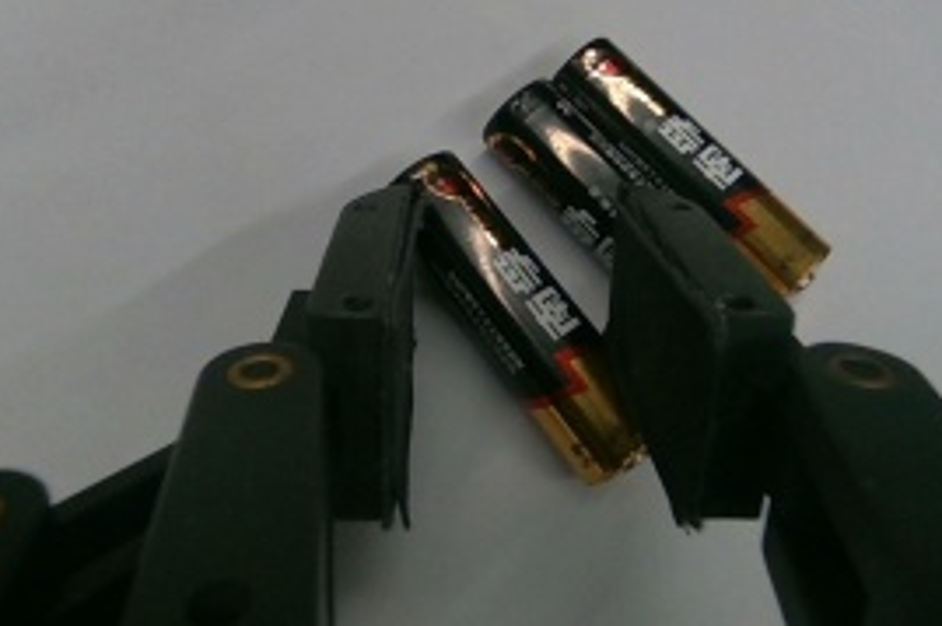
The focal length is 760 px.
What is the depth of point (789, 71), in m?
0.145
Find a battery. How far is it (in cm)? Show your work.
Location: (534, 330)
Edges: (409, 167), (632, 463)
Size in pixels = √((632 − 409)² + (463 − 167)²) = 371 px
True size ≈ 5.4 cm
Distance = focal length × true size ÷ size in pixels = 760 × 5.4 ÷ 371 = 11.1 cm
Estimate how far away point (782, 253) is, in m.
0.115
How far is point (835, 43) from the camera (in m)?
0.150
